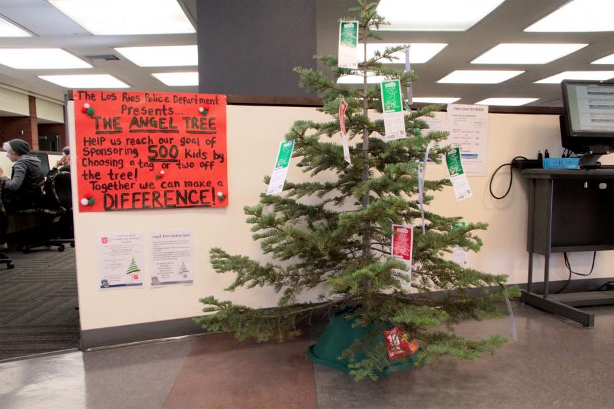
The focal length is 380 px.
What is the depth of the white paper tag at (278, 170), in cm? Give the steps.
Opposite edges: (288, 141), (273, 194)
True span ≈ 16.9 cm
Apparent span = √((288 - 273)² + (194 - 141)²) = 55 px
Distance from the camera = focal length · true span / apparent span = 380 · 16.9 / 55 = 116.8 cm
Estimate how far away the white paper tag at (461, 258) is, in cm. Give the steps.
Opposite edges: (461, 247), (461, 266)
True span ≈ 9.7 cm
Apparent span = 266 - 247 = 19 px
Distance from the camera = focal length · true span / apparent span = 380 · 9.7 / 19 = 194.0 cm
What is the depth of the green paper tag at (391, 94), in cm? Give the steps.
Opposite edges: (389, 79), (393, 112)
True span ≈ 10.2 cm
Apparent span = √((393 - 389)² + (112 - 79)²) = 33 px
Distance from the camera = focal length · true span / apparent span = 380 · 10.2 / 33 = 117.5 cm
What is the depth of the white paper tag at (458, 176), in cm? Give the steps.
Opposite edges: (450, 148), (464, 199)
True span ≈ 16.7 cm
Apparent span = √((464 - 450)² + (199 - 148)²) = 53 px
Distance from the camera = focal length · true span / apparent span = 380 · 16.7 / 53 = 119.7 cm
